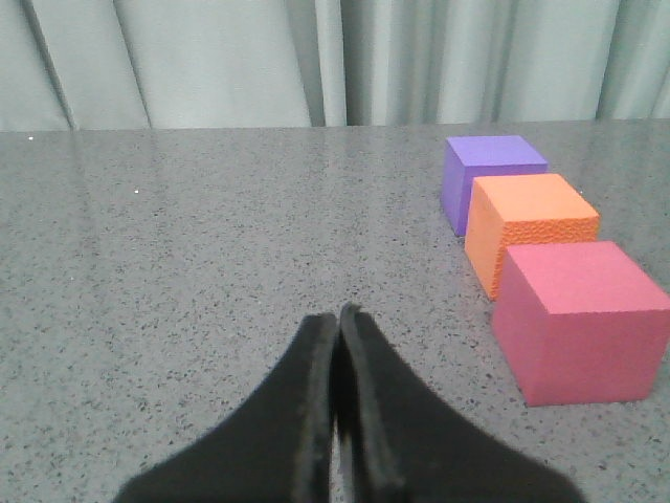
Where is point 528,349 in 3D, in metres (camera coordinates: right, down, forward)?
(0.094, 0.060, 0.254)

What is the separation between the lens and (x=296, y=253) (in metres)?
0.38

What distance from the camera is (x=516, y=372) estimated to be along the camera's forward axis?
0.27 meters

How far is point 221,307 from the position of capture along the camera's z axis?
1.074ft

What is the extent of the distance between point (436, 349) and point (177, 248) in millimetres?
209

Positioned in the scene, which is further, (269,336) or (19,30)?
(19,30)

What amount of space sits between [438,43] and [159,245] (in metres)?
0.41

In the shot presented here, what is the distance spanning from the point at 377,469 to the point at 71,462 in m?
0.22

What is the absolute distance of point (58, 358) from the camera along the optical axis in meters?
0.29

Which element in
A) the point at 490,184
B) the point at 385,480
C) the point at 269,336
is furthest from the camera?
the point at 490,184

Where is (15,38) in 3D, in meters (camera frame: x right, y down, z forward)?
(-0.354, -0.209, 0.570)

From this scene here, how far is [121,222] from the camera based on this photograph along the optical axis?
0.43m

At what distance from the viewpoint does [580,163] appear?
20.38 inches

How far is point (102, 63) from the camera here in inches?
23.07

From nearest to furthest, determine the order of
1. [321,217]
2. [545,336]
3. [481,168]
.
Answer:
[545,336], [481,168], [321,217]

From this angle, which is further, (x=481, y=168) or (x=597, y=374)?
(x=481, y=168)

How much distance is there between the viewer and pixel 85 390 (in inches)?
10.63

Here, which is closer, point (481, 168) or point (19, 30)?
point (481, 168)

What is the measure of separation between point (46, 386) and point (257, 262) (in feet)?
0.49

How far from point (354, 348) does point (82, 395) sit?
225 mm

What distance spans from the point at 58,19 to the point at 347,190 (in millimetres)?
373

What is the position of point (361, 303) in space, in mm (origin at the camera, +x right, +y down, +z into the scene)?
(17, 48, 328)

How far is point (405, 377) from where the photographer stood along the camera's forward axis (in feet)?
0.28
